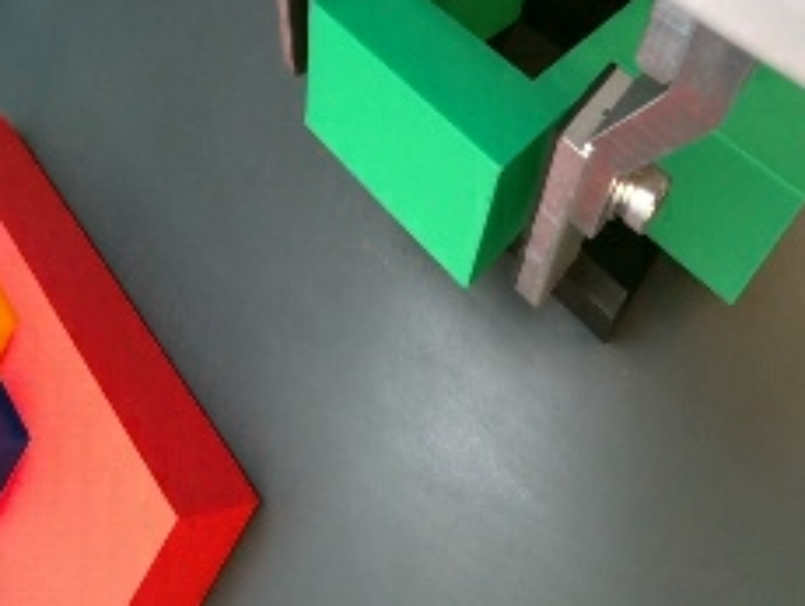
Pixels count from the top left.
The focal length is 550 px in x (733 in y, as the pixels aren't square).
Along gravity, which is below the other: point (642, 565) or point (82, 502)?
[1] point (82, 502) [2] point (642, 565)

[2]

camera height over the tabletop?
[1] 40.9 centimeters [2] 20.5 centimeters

[2]

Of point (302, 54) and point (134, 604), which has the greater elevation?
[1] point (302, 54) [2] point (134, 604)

[1]

